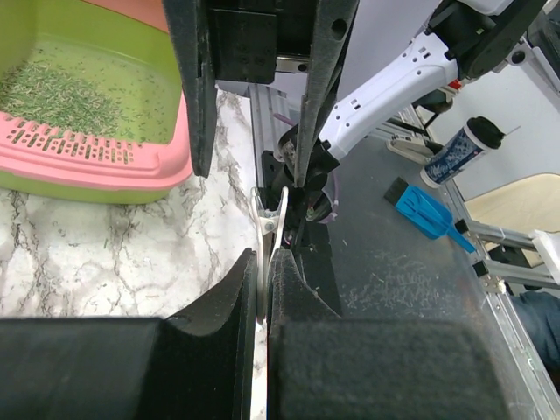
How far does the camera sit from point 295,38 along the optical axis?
0.642ft

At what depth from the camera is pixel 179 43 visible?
6.51 inches

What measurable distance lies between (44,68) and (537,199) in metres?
1.39

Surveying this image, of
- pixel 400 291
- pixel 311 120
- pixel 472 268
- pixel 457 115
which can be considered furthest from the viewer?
pixel 457 115

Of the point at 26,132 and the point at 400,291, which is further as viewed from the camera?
the point at 400,291

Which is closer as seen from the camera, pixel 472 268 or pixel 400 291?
pixel 400 291

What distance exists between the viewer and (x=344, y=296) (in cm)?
54.4

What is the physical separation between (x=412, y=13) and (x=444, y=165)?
1.119 feet

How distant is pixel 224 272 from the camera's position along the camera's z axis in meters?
0.47

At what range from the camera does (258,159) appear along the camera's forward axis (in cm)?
63.4

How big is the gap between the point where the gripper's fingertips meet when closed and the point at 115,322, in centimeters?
11.7

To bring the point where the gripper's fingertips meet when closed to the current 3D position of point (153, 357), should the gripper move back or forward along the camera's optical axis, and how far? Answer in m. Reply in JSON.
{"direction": "back", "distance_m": 0.118}

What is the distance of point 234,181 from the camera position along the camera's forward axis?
579 mm

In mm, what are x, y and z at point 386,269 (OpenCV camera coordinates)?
(187, 100, 621)

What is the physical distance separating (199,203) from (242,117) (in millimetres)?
244

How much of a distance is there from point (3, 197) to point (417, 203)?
28.91 inches

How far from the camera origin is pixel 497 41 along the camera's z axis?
394 mm

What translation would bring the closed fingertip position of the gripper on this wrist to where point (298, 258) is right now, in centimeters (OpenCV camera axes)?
(3.2, 5.1, 39.2)

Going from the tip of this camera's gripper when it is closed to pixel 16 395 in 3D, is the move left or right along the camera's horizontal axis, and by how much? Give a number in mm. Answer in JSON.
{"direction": "left", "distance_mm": 16}

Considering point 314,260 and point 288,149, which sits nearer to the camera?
point 288,149

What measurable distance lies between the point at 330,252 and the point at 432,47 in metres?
0.33

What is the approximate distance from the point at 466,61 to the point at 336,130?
0.18 metres

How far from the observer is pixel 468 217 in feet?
2.77

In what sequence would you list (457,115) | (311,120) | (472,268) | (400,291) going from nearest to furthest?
(311,120), (400,291), (472,268), (457,115)

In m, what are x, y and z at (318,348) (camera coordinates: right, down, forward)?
(0.003, 0.012, 0.031)

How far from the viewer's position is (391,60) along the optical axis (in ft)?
2.42

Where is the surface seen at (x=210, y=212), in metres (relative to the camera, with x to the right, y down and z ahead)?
(-0.111, -0.004, 0.522)
